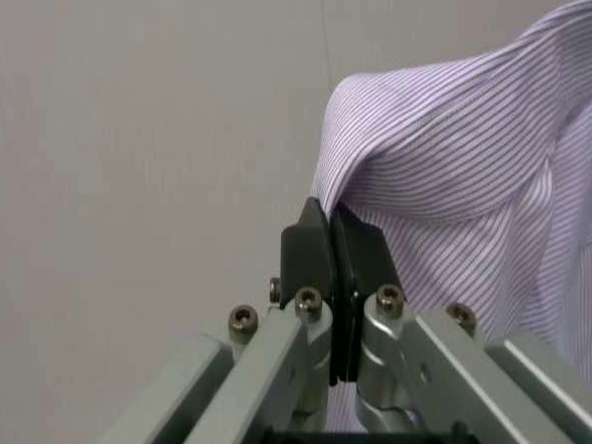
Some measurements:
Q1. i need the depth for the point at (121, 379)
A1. 462 mm.

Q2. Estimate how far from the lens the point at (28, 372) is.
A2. 441 mm.

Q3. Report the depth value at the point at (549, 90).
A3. 133 mm.

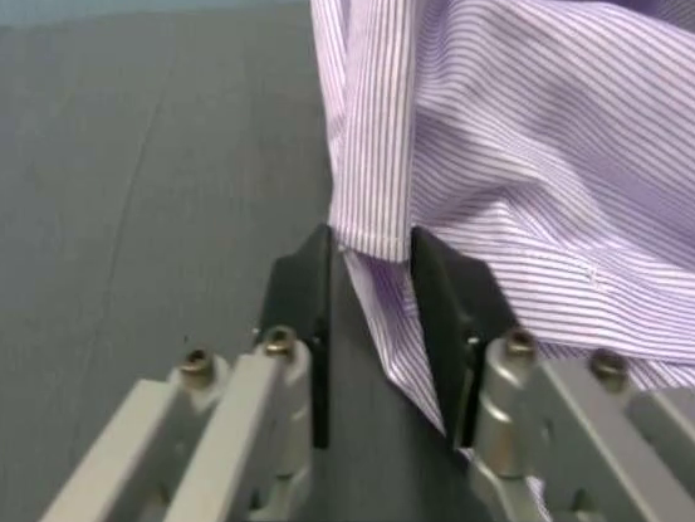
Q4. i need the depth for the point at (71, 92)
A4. 310 mm.

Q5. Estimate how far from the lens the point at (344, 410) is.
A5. 159 mm.

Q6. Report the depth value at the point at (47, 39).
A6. 384 mm.

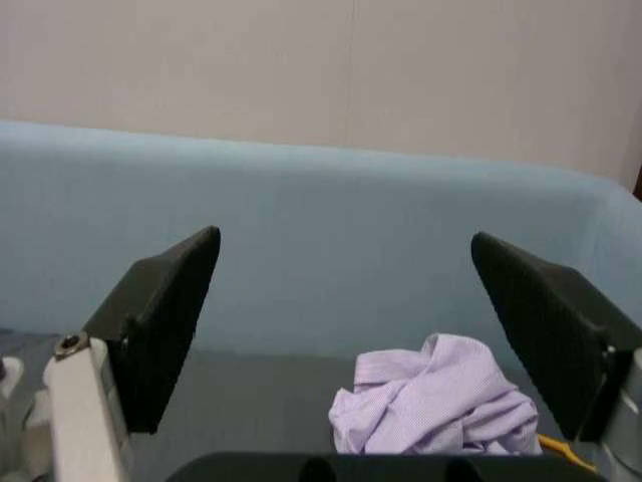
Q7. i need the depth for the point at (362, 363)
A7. 589 mm.

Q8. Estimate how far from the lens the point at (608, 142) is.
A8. 751 mm.

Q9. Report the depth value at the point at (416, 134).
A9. 757 mm.

